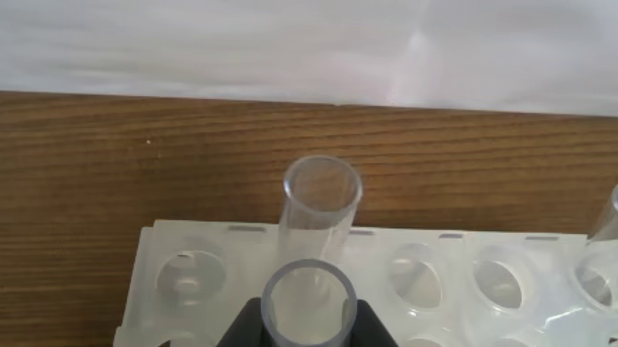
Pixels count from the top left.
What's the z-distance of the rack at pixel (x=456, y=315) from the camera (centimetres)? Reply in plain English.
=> It's about 12.6cm away.
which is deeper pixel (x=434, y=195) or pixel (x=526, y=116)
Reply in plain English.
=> Pixel (x=526, y=116) is the farther one.
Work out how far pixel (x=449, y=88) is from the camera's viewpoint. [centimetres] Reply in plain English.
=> Depth: 30.2cm.
